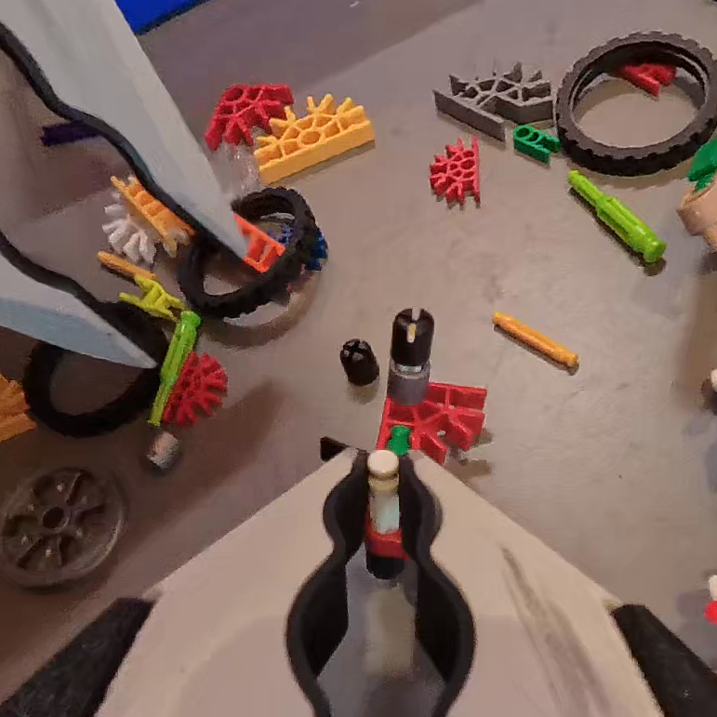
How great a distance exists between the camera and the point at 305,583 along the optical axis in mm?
94

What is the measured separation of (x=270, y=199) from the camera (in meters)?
0.246

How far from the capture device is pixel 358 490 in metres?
0.122

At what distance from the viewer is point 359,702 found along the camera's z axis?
0.504 feet

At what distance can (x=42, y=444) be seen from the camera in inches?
8.81

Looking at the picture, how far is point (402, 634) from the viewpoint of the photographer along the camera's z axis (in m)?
0.161

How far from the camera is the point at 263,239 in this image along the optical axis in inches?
9.17
